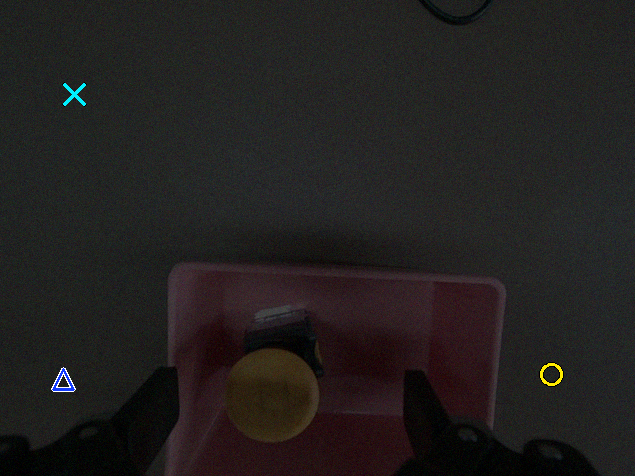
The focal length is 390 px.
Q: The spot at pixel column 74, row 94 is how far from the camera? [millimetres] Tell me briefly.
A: Somewhere near 221 millimetres.
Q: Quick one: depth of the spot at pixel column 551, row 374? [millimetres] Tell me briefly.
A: Roughly 240 millimetres.
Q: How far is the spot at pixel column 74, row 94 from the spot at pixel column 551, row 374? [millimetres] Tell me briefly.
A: Just about 335 millimetres.
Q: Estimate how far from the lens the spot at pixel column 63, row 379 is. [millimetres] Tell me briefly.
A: The spot at pixel column 63, row 379 sits about 231 millimetres away.
